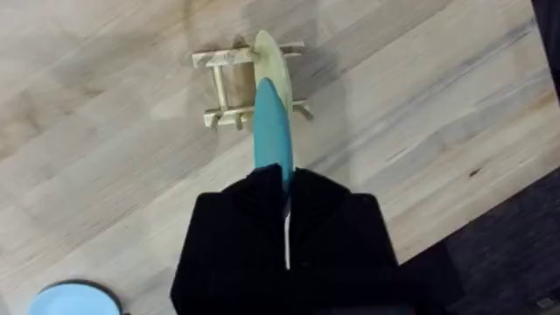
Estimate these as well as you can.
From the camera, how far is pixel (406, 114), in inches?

17 in

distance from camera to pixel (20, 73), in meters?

0.34 m

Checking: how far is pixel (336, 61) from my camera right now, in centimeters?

39 cm

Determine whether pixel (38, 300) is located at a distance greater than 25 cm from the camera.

yes

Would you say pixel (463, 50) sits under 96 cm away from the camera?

yes

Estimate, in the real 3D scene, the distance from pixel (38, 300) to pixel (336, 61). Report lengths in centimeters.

50 cm

